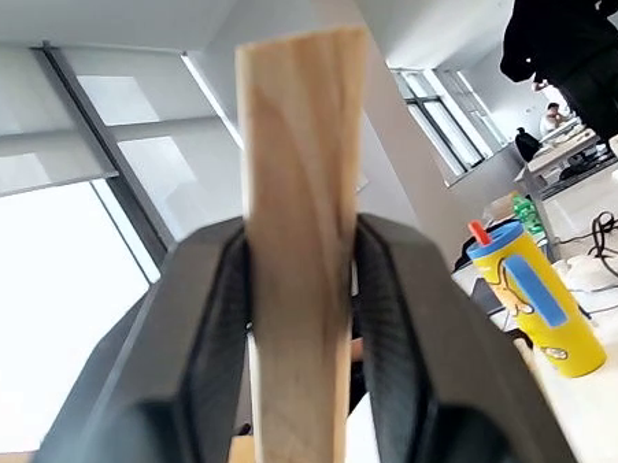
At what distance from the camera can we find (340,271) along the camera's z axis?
0.288 feet

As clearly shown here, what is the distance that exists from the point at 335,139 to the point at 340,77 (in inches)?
0.46

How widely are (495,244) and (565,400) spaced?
0.695 ft

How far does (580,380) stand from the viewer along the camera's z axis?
57.3 cm

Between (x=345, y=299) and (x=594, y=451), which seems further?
(x=594, y=451)

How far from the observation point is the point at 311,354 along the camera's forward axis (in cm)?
9.2

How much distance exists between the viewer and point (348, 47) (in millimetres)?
78

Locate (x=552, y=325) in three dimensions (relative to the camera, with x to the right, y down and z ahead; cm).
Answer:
(32.1, 12.3, 56.9)

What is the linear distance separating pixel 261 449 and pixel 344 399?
0.023 metres

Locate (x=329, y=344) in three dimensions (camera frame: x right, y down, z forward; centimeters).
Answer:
(0.4, 2.5, 9.2)

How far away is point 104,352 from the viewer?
0.063 m

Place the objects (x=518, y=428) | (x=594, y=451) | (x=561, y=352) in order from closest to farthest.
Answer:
(x=518, y=428) → (x=594, y=451) → (x=561, y=352)

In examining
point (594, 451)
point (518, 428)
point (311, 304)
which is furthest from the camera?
point (594, 451)

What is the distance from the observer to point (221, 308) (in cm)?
6.9

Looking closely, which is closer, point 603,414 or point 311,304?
point 311,304

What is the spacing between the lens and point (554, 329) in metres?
0.576

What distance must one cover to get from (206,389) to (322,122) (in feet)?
0.169

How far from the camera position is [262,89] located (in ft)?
0.263

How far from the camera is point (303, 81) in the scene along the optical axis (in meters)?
0.079

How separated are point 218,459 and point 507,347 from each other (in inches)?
1.94

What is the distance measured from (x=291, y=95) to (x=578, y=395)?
2.047 ft

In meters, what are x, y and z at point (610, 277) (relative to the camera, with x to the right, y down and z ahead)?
(0.524, 0.079, 0.749)

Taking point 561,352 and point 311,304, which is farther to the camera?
point 561,352
